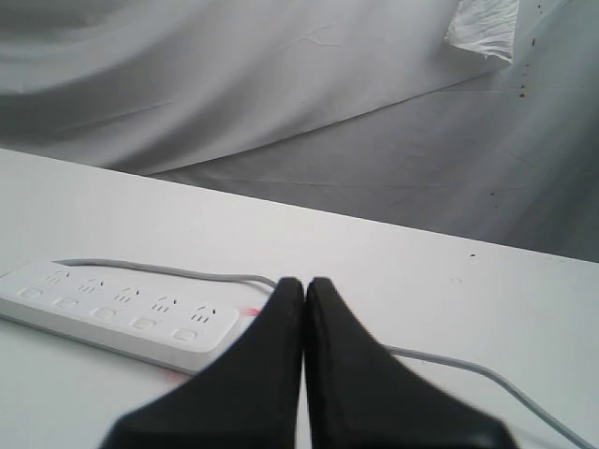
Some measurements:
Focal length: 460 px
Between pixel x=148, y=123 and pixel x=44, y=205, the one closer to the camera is pixel x=44, y=205.
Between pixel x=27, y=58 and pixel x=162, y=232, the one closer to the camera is pixel x=162, y=232.
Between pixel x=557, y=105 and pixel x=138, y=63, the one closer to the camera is pixel x=557, y=105.
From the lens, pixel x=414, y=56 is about 107.5 cm away.
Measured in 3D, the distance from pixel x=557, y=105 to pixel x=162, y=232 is 89.3 cm.
